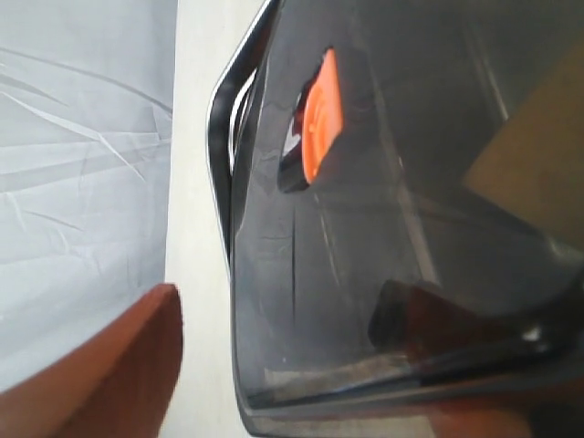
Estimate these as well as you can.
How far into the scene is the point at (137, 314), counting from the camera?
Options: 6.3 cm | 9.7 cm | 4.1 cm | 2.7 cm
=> 9.7 cm
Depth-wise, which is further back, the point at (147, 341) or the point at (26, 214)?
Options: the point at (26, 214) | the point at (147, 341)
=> the point at (26, 214)
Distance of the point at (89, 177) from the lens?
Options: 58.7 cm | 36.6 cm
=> 58.7 cm
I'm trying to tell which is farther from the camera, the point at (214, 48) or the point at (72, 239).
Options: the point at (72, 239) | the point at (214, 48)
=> the point at (72, 239)
